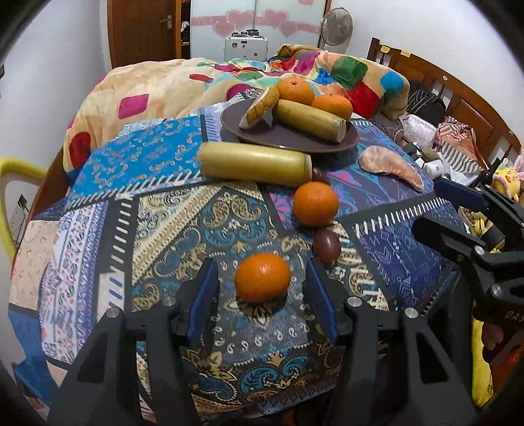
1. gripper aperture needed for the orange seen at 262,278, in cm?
~3.2 cm.
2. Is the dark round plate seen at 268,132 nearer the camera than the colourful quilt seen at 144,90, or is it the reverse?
The dark round plate.
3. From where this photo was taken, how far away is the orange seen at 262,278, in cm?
~10.2 cm.
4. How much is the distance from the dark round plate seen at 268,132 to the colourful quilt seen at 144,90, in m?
~0.464 m.
